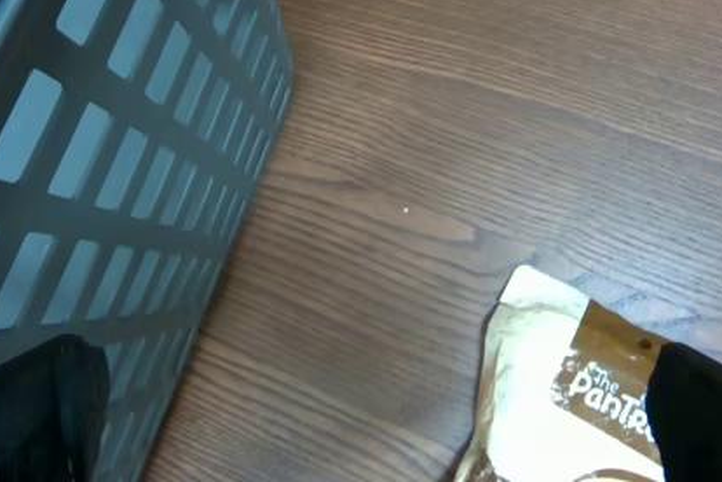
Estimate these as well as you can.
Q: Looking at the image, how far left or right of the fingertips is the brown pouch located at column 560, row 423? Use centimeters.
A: right by 9.8cm
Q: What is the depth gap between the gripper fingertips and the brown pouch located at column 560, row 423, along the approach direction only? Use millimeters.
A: approx. 130mm
